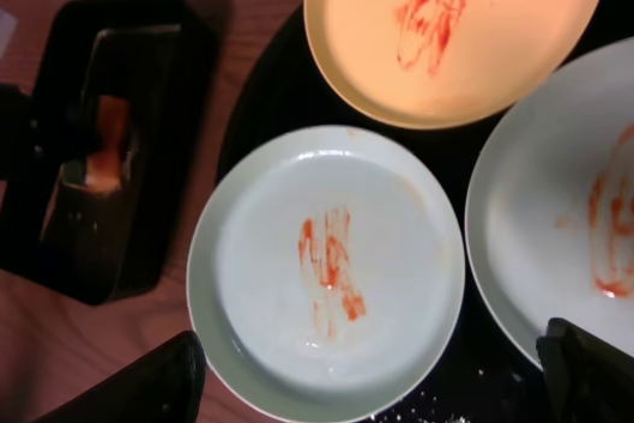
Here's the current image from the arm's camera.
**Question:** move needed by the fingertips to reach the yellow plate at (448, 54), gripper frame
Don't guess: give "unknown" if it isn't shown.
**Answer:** I'd say 2.1 inches to the right, 2.4 inches up and 7.8 inches forward.

